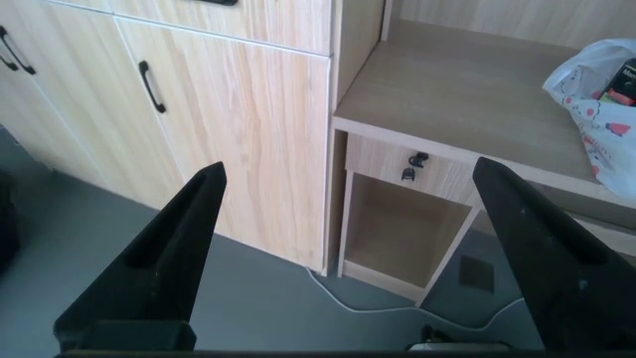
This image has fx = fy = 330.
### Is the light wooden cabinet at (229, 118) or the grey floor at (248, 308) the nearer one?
light wooden cabinet

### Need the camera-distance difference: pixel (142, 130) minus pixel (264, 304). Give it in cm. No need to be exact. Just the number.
-22

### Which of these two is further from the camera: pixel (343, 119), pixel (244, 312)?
pixel (244, 312)

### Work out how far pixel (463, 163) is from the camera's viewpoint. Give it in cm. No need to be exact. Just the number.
58

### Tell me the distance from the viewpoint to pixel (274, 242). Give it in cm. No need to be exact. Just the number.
105

